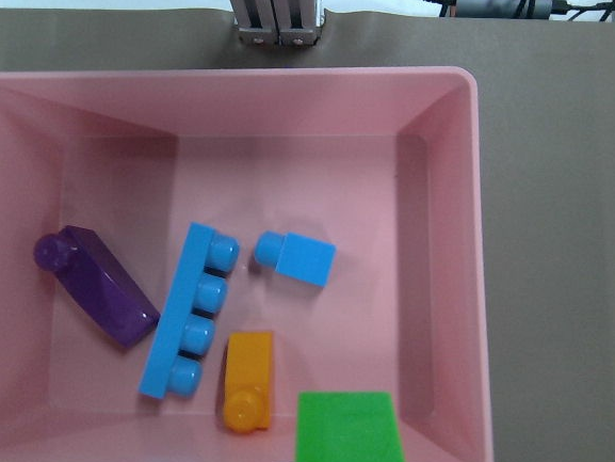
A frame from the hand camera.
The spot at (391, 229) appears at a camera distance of 392 mm.
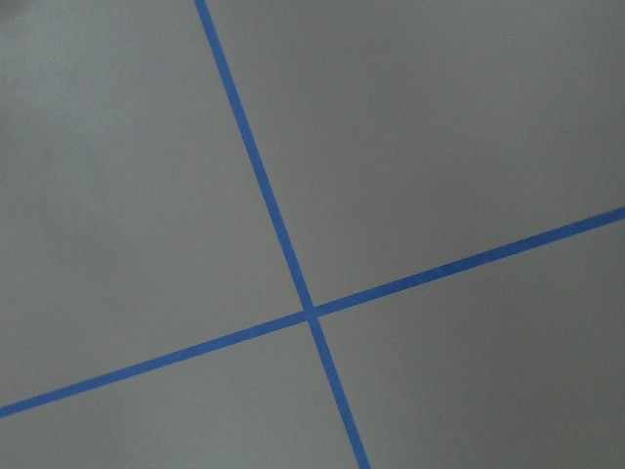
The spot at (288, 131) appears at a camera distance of 408 mm.
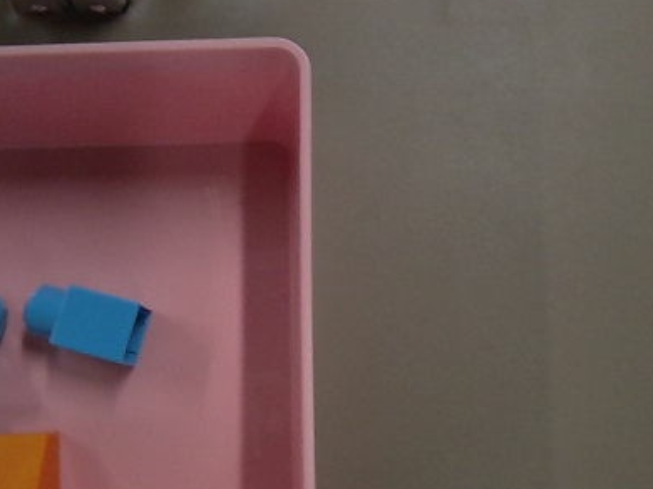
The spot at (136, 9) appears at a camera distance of 446 mm.
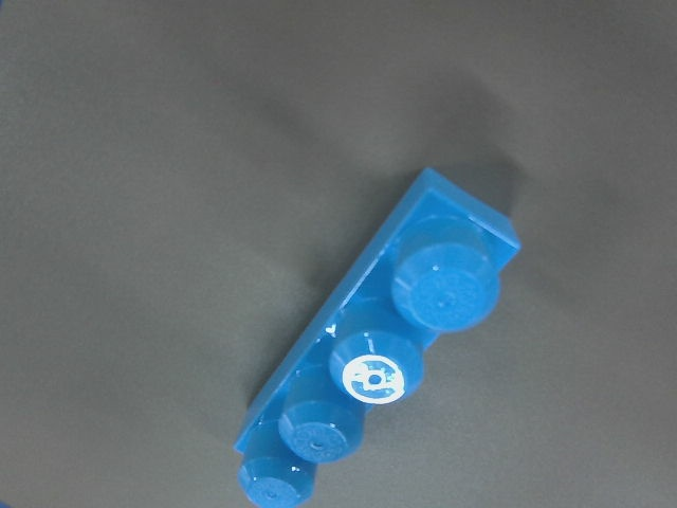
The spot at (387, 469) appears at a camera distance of 217 mm.
